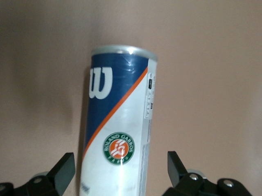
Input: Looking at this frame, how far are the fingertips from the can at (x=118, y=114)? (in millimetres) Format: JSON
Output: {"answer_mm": 47}
